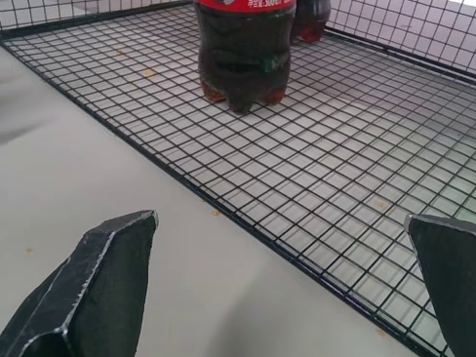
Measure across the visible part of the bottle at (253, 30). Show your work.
True size: about 5.4 cm
Edge pixels: (201, 30), (290, 30)
Apparent size = 290 - 201 = 89 px
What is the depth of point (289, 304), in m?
0.149
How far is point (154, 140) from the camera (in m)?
0.230
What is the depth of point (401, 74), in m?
0.342
